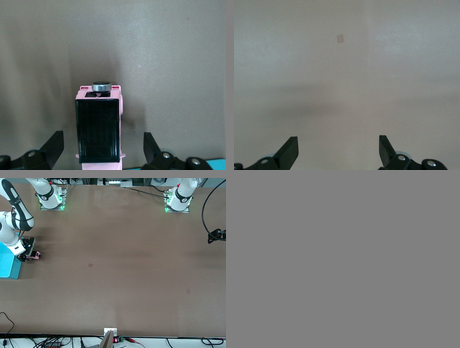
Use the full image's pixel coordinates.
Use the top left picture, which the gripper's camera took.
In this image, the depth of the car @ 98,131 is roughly 13.4cm.
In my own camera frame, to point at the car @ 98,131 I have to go up.
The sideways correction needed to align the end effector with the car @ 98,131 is 0.4cm to the left.
